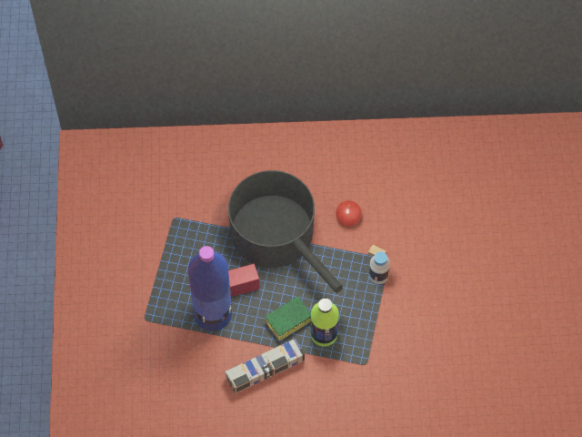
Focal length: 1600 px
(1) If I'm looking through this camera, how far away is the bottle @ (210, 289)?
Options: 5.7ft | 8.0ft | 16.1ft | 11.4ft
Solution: 11.4ft
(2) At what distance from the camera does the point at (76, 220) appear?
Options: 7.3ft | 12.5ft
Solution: 12.5ft
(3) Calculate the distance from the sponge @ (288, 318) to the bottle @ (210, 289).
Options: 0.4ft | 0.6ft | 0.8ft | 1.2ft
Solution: 0.8ft
